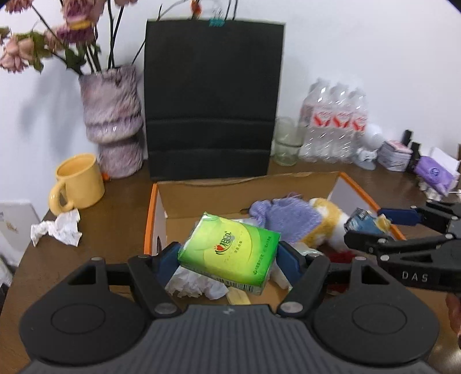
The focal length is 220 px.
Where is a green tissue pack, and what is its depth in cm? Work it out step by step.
Location: (236, 253)
Edge pixels: (187, 240), (271, 265)
Size in pixels = √((271 - 187)² + (265 - 240)²) = 88 px
Actual size ≈ 6.0 cm
Distance = focal length · actual size / size in pixels = 220 · 6.0 / 88 = 15.0 cm
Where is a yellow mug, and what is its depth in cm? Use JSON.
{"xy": [80, 185], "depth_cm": 33.1}
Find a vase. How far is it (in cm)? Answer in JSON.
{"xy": [112, 117], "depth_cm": 35.2}
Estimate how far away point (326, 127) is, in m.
0.493
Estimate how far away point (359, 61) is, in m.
0.435
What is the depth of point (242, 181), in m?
0.334
